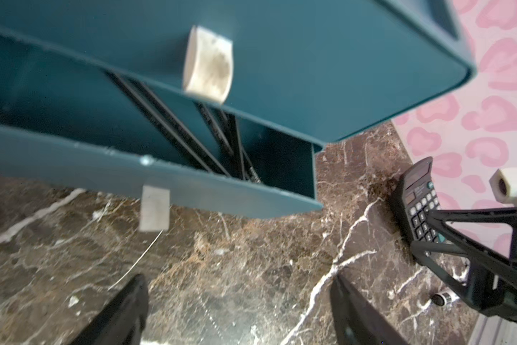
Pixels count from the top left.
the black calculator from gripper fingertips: 16.5 in.
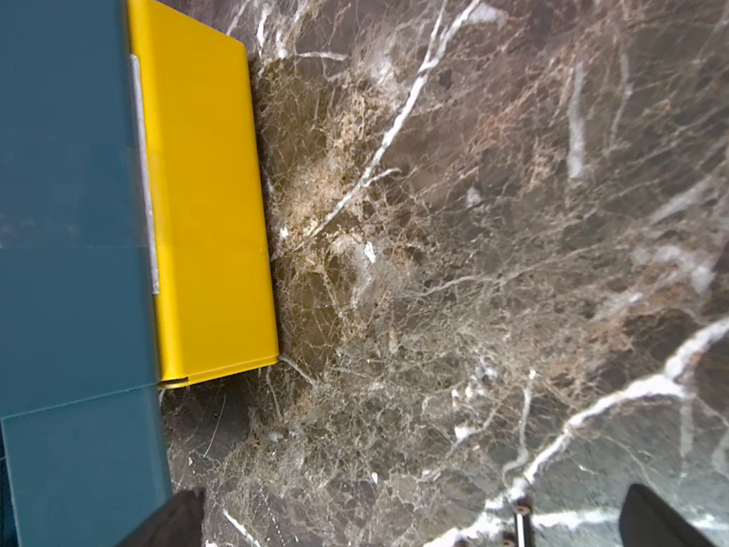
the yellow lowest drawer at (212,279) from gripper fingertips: 7.3 in.
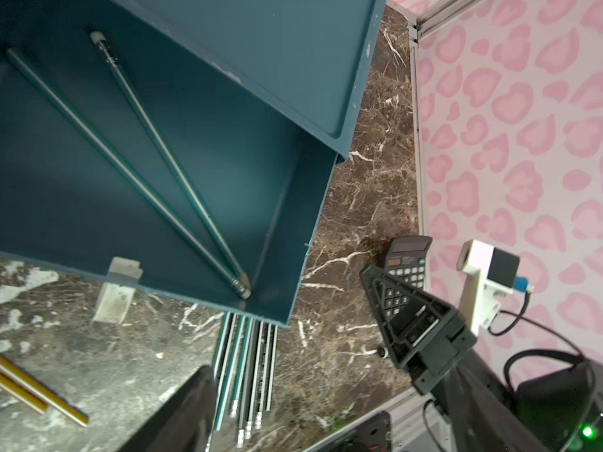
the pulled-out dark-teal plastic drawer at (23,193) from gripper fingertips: 7.5 in.
